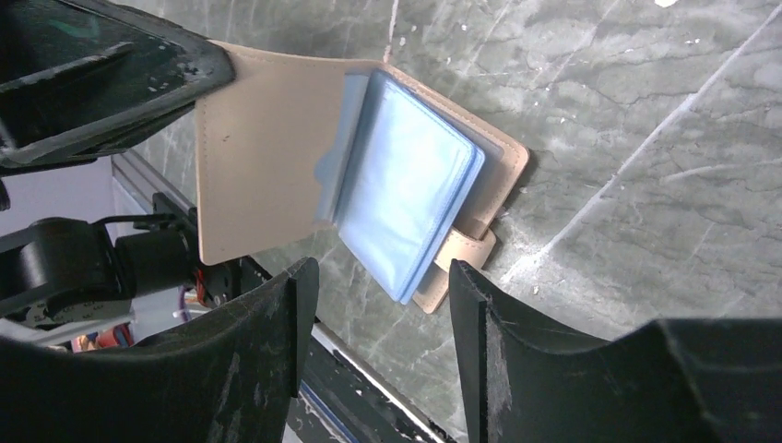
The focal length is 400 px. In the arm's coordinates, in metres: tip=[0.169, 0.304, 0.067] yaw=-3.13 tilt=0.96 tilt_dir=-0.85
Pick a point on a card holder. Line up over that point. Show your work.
Card holder: at (278, 120)
Spot straight below the gripper: (454, 246)
Gap right in the picture ≈ -0.058 m
Gap up in the picture ≈ 0.056 m
Picture right, in the arm's axes = (cos(yaw), sin(yaw)) = (cos(-3.13), sin(-3.13)) = (-1.000, -0.012)
Picture up, in the arm's axes = (-sin(yaw), cos(yaw)) = (0.012, -1.000)
Move = gap right × picture right + gap up × picture up = -0.058 × (-1.000, -0.012) + 0.056 × (0.012, -1.000) = (0.059, -0.055) m
Goal = tip + move = (0.169, 0.304) + (0.059, -0.055) = (0.228, 0.249) m
Length of the move = √(0.059² + (-0.055)²) = 0.081 m
Lined up before moving (within 0.02 m)? 0.081 ≥ 0.02, so no
